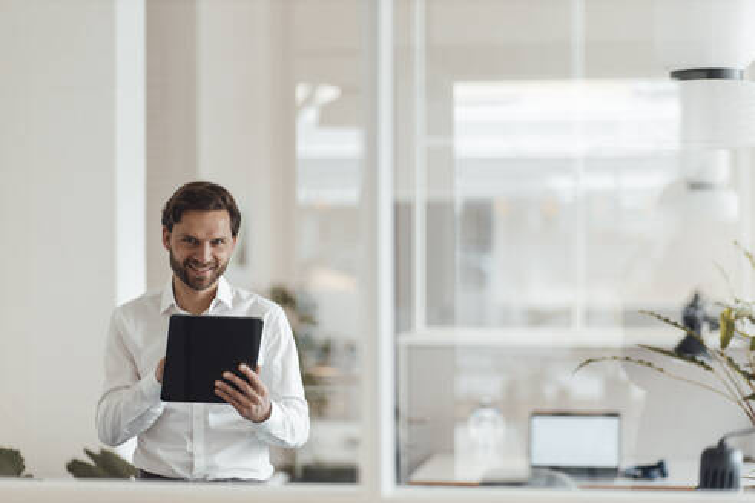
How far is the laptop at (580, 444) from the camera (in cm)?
732.2
